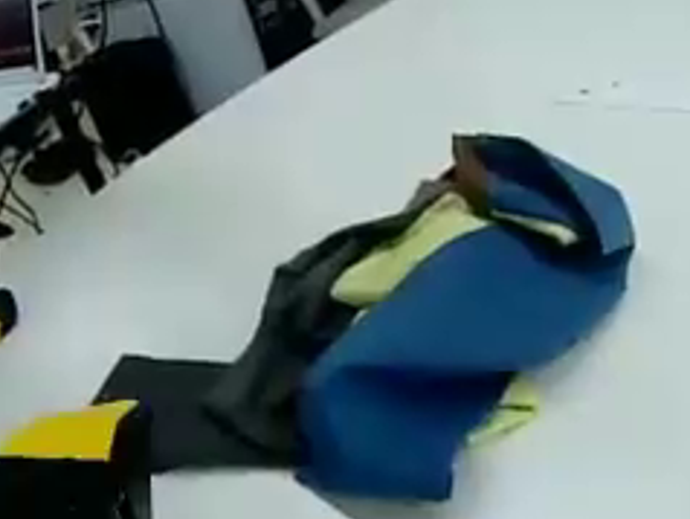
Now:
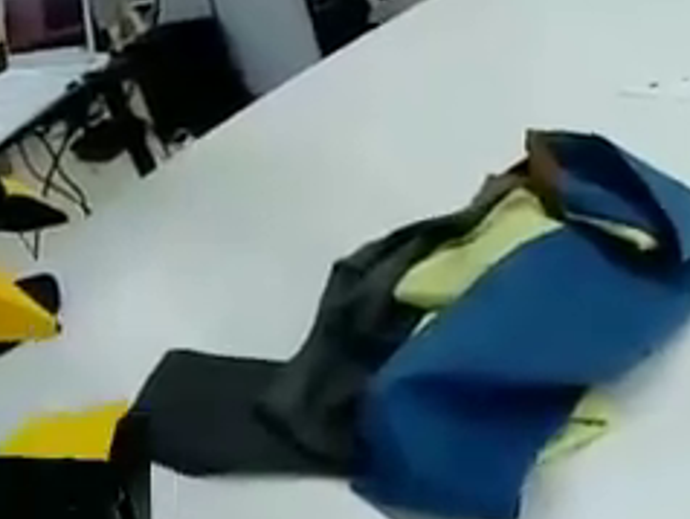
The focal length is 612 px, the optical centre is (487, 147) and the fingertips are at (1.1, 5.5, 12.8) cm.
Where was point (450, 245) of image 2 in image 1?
[383, 246]
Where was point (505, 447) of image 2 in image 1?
[435, 432]
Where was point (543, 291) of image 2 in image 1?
[470, 285]
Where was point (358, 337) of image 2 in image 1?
[298, 336]
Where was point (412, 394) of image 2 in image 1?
[346, 385]
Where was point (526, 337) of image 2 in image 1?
[454, 329]
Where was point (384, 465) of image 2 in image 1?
[322, 453]
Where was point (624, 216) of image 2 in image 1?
[546, 212]
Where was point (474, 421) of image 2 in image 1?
[405, 409]
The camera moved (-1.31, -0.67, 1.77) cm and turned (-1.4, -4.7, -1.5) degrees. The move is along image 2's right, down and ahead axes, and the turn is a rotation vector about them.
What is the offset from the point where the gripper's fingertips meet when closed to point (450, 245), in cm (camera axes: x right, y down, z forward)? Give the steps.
In image 1: (383, 246)
Lens distortion: too large to triangulate
Estimated depth ≈ 37.2 cm
Right of the camera = (x - centre x) · depth / focal length = (450 - 487) · 37.2 / 612 = -2.2 cm
Down from the camera = (y - centre y) · depth / focal length = (245 - 147) · 37.2 / 612 = 6.0 cm
From the fingertips = (right, down, depth) - fingertips = (-2.2, 6.0, 37.2) - (1.1, 5.5, 12.8) = (-3.3, 0.5, 24.4) cm
Between the fingers? no
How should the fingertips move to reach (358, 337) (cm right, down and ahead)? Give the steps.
In image 1: (298, 336)
Lens distortion: too large to triangulate
Estimated depth ≈ 32.2 cm
Right of the camera ≈ -7.2 cm
Down from the camera ≈ 10.6 cm
From the fingertips = (right, down, depth) - fingertips = (-7.2, 10.6, 32.2) - (1.1, 5.5, 12.8) = (-8.3, 5.1, 19.4) cm
Between the fingers? no
